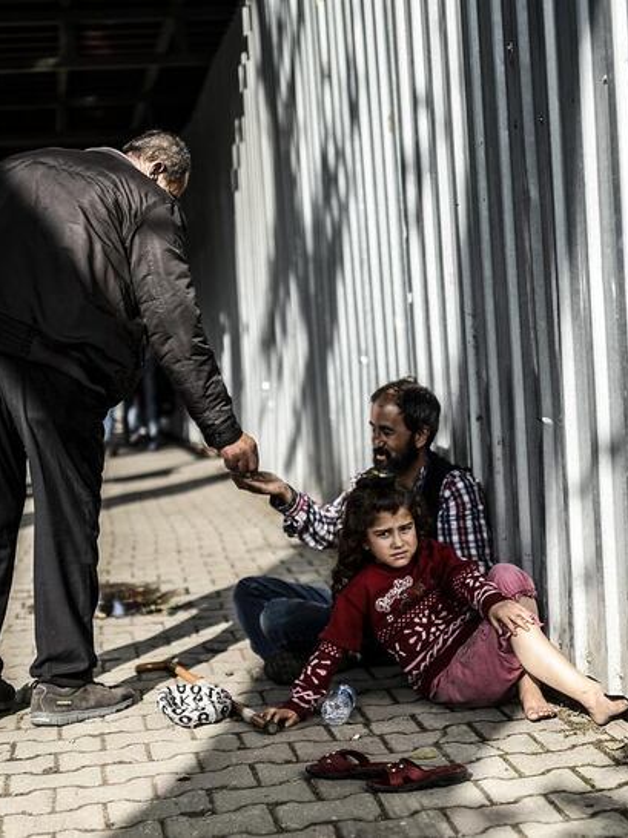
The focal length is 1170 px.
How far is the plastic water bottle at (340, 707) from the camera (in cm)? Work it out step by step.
Endpoints: (339, 684), (339, 725)
True span ≈ 13.6 cm
Span in pixels = 725 − 684 = 41 px
Distance from the camera = focal length × true span ÷ span in pixels = 1170 × 13.6 ÷ 41 = 388.1 cm
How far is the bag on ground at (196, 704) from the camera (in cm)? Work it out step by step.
Endpoints: (156, 704), (235, 704)
True span ≈ 26.0 cm
Span in pixels = 235 − 156 = 79 px
Distance from the camera = focal length × true span ÷ span in pixels = 1170 × 26.0 ÷ 79 = 385.1 cm
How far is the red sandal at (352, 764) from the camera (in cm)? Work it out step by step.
Endpoints: (308, 765), (388, 764)
True span ≈ 22.4 cm
Span in pixels = √((388 − 308)² + (765 − 764)²) = 80 px
Distance from the camera = focal length × true span ÷ span in pixels = 1170 × 22.4 ÷ 80 = 327.6 cm
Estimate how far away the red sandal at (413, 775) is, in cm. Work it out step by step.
Endpoints: (369, 780), (471, 773)
True span ≈ 27.5 cm
Span in pixels = √((471 − 369)² + (780 − 773)²) = 102 px
Distance from the camera = focal length × true span ÷ span in pixels = 1170 × 27.5 ÷ 102 = 315.4 cm
